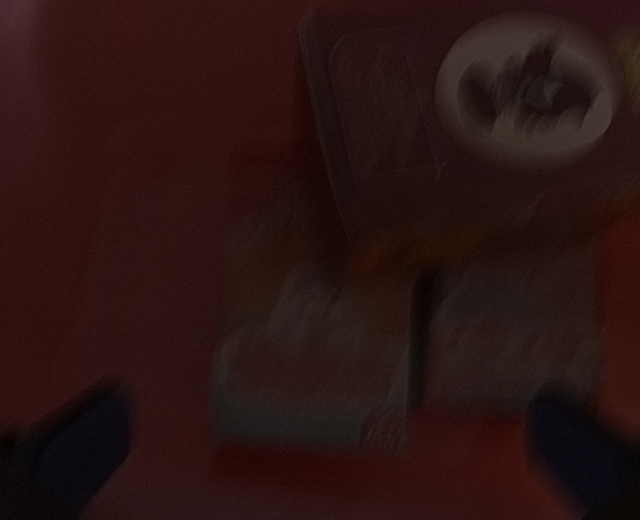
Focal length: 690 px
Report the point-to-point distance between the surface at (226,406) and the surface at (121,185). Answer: About 13.1 centimetres
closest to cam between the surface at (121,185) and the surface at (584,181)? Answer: The surface at (584,181)
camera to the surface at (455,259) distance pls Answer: About 22.6 centimetres
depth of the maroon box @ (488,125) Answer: About 17.3 centimetres
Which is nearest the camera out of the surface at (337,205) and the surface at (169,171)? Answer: The surface at (337,205)
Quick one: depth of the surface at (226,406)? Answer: About 23.5 centimetres
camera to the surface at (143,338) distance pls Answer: About 30.1 centimetres
